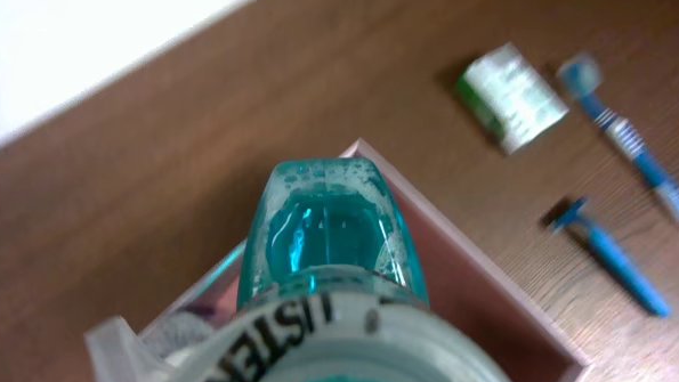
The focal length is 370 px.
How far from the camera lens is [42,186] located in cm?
32.2

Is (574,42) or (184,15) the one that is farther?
(574,42)

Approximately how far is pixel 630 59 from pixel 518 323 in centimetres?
32.2

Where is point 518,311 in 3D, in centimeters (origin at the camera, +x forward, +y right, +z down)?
(22.7, 11.1, 7.5)

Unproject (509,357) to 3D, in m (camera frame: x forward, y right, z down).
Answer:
(0.277, 0.129, 0.127)

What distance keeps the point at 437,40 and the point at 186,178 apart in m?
0.281

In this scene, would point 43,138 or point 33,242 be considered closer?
point 33,242

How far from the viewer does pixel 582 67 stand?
348 millimetres

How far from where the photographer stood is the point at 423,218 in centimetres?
24.3

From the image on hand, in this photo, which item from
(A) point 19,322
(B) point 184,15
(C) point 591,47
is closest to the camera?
(A) point 19,322

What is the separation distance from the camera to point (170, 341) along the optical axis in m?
0.193

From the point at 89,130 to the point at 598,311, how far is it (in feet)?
1.562

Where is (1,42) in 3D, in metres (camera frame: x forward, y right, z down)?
(0.271, -0.247, -0.109)

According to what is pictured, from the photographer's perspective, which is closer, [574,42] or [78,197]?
[78,197]

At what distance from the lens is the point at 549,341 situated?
0.220 metres

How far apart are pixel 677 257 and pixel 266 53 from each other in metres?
0.423

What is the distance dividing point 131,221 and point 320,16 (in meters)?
0.270

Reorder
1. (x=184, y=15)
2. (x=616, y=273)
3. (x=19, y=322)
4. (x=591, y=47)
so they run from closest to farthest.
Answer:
(x=19, y=322) < (x=616, y=273) < (x=184, y=15) < (x=591, y=47)

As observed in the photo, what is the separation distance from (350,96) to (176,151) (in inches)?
6.69

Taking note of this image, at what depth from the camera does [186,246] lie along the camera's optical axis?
311 mm

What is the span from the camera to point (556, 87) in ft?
1.211

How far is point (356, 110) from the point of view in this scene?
0.355 m

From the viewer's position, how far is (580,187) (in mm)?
339
